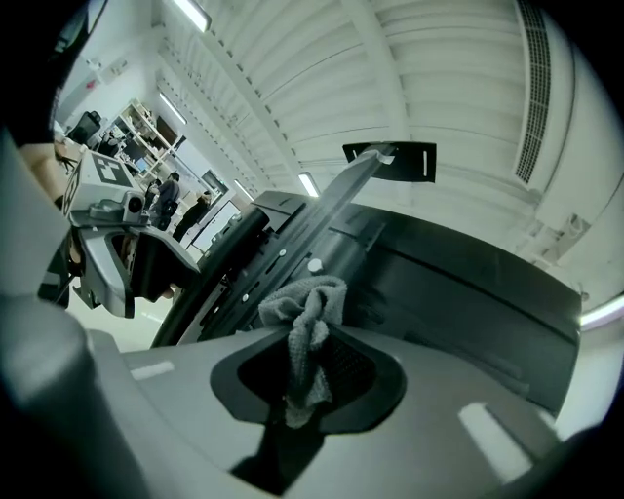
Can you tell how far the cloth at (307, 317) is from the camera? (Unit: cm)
9.4 cm
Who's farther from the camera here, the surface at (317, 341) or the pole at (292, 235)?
the pole at (292, 235)
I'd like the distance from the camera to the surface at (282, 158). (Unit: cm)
214.2 cm
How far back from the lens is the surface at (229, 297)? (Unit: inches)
8.8 in
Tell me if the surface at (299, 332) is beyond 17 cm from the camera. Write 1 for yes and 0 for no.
0
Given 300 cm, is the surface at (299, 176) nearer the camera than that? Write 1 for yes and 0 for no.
1
